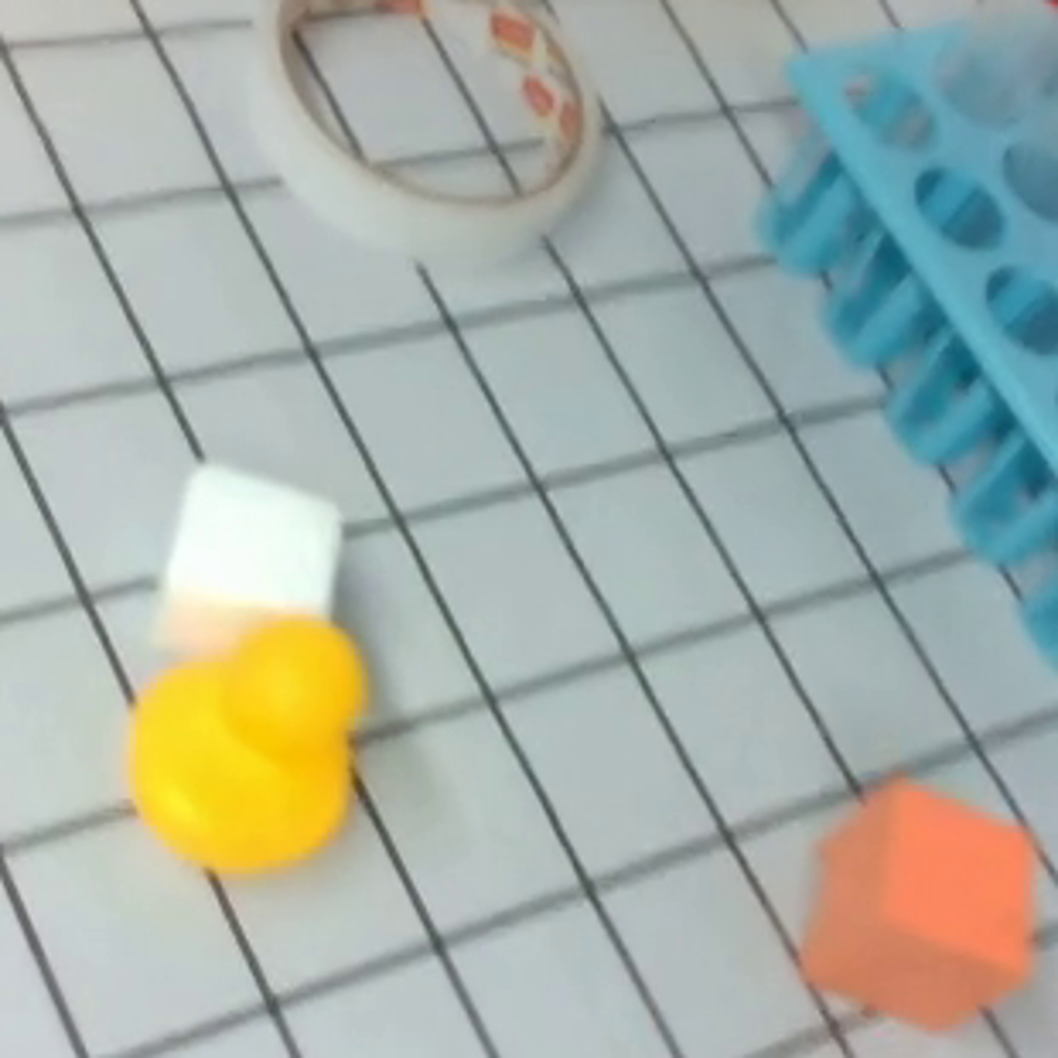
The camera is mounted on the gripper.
<question>If the wrist camera rolled 180 degrees about its lens axis, on which side of the orange cube at 919,936 would the yellow duck at 244,759 appear, right or left?</question>
<answer>right</answer>
<question>Would sliding the orange cube at 919,936 a little leftward in the image bring it nearer to the white cube at 257,544?</question>
<answer>yes</answer>
<question>In image coordinates where y increases downward, which object has the smaller y value: the orange cube at 919,936 or the yellow duck at 244,759?</question>
<answer>the yellow duck</answer>
<question>Sliding a ruler held flat across the picture from its bottom edge upward, which of the yellow duck at 244,759 or the orange cube at 919,936 does the ruler reach first?</question>
<answer>the orange cube</answer>
